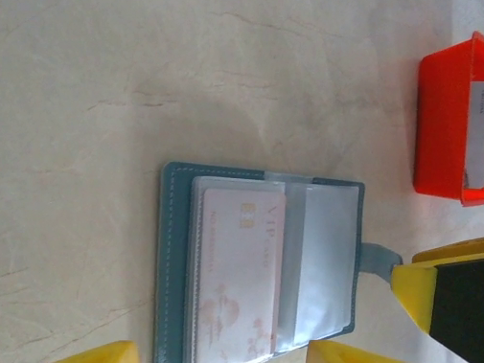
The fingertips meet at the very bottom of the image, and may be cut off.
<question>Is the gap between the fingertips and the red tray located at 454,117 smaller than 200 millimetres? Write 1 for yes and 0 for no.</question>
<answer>0</answer>
